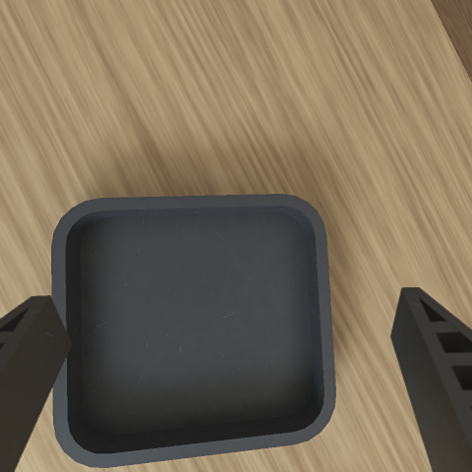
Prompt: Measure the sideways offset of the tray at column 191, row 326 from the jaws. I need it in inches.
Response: That's 1.3 in left.

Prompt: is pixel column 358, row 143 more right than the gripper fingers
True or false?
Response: True.

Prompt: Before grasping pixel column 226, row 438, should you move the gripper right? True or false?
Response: False.

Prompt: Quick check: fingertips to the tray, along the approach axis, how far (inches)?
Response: About 3.4 in, forward only.

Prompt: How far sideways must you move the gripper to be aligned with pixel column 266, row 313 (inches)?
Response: Should be 0.4 in right.

